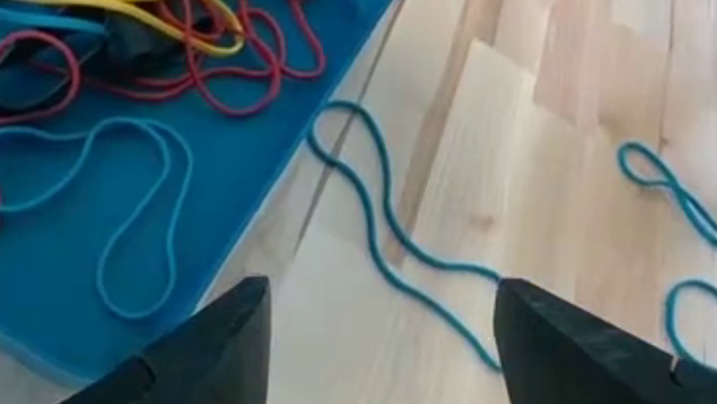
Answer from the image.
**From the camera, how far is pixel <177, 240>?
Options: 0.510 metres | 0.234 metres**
0.234 metres

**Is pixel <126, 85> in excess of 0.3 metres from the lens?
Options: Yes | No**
No

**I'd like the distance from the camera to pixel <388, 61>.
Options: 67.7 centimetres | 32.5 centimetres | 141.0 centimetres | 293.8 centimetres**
32.5 centimetres

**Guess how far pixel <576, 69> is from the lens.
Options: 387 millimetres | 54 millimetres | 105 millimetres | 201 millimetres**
387 millimetres

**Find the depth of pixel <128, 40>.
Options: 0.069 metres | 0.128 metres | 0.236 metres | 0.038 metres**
0.236 metres

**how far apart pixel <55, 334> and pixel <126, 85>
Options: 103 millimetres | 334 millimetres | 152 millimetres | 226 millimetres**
103 millimetres

